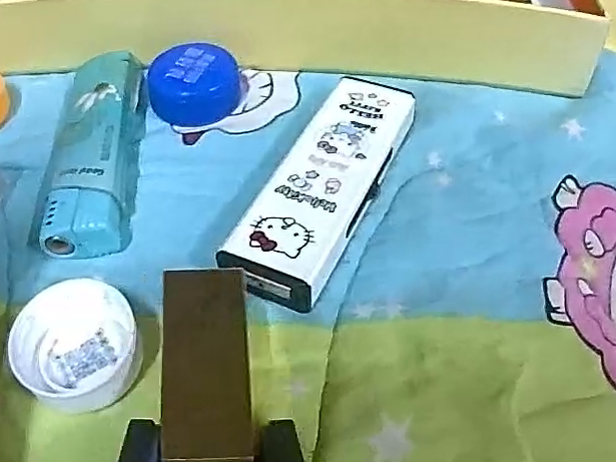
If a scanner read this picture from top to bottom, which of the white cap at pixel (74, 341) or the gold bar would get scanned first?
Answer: The white cap.
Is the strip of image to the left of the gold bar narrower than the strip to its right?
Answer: Yes.
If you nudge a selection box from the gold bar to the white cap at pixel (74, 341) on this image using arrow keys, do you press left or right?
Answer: Left.
